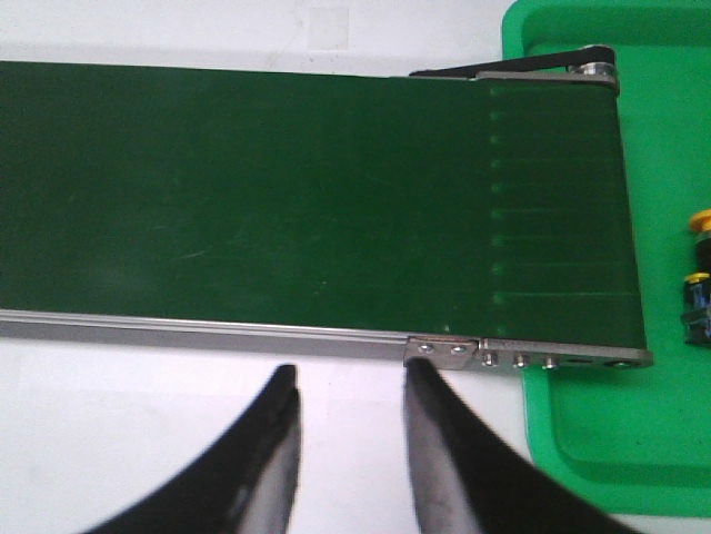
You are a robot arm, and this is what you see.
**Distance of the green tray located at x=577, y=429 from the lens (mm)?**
305mm or so.

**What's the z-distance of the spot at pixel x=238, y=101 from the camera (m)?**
0.308m or so.

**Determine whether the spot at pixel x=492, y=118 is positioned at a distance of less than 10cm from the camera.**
No

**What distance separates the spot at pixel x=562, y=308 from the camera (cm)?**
Somewhere near 26.1cm.

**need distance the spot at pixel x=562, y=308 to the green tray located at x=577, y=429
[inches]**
Best guess: 3.4in.

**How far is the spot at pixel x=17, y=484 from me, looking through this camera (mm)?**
The spot at pixel x=17, y=484 sits about 301mm away.

